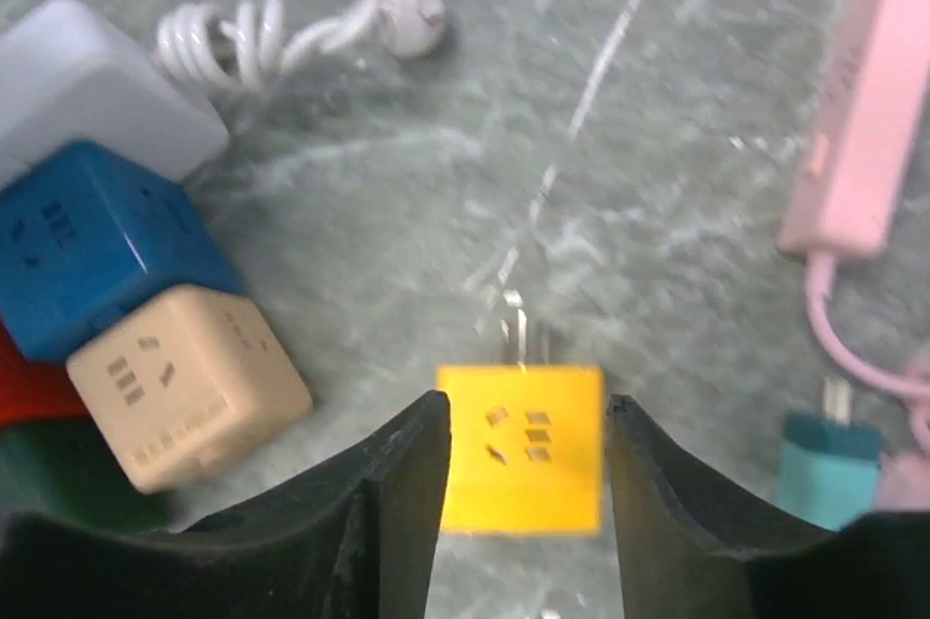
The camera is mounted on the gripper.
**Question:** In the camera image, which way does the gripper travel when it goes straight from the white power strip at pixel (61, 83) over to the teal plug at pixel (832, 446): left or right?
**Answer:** right

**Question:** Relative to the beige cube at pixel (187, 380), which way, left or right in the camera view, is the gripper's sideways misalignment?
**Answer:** right

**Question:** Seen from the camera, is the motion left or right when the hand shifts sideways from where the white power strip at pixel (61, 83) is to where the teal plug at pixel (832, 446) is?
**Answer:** right

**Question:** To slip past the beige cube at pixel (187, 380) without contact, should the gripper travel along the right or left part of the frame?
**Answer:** right

